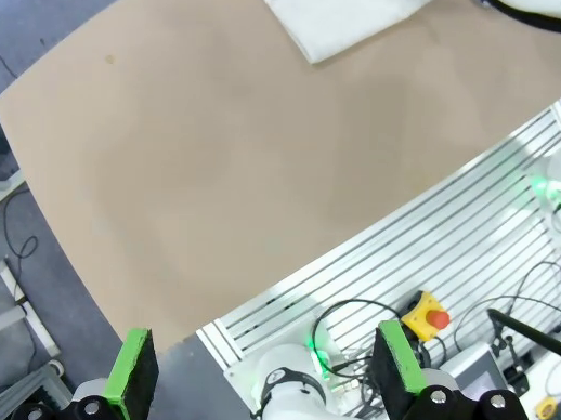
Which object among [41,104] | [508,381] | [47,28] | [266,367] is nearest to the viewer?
[41,104]

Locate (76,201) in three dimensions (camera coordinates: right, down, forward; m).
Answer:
(-0.365, -0.017, 0.641)

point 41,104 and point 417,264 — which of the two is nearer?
point 41,104

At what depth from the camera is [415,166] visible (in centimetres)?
65.6

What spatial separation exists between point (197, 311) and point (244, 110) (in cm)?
35.2

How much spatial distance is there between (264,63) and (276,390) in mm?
563

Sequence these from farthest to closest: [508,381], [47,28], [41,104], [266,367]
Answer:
[47,28], [508,381], [266,367], [41,104]

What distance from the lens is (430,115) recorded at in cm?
65.3

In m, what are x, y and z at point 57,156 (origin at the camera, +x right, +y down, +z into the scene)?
(-0.405, -0.102, 0.635)

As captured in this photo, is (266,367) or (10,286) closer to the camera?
(266,367)

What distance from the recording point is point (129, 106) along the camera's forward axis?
63.6 centimetres

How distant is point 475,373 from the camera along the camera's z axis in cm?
76.3

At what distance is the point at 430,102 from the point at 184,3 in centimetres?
47.3

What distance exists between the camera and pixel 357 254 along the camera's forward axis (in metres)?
0.801

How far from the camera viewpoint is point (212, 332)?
2.628ft

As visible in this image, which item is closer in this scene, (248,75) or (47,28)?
(248,75)

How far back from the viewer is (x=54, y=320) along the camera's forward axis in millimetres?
1564

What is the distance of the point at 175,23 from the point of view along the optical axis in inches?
24.83

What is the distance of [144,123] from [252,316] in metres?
0.443

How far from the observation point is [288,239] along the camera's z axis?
656 mm

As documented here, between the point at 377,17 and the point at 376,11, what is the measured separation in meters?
0.014

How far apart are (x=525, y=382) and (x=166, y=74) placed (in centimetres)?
105.3

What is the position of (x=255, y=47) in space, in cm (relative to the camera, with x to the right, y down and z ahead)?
(-4.2, -28.1, 63.8)
